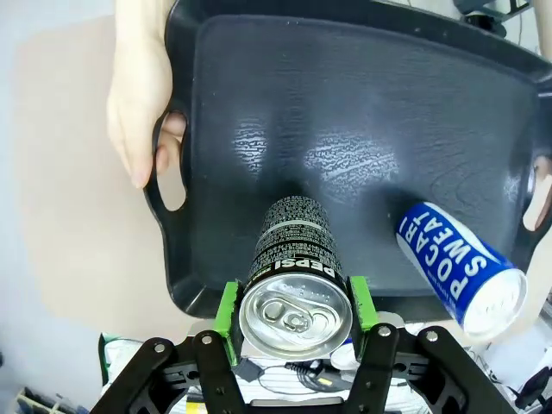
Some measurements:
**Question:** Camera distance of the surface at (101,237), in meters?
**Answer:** 0.480

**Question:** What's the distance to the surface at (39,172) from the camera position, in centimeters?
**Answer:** 44.1

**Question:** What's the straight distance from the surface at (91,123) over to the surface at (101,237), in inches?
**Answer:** 7.6

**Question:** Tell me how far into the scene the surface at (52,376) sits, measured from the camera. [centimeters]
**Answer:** 192.7

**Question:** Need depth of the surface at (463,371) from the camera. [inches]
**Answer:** 3.0

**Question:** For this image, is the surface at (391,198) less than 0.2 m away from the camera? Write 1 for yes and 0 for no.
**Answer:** 0

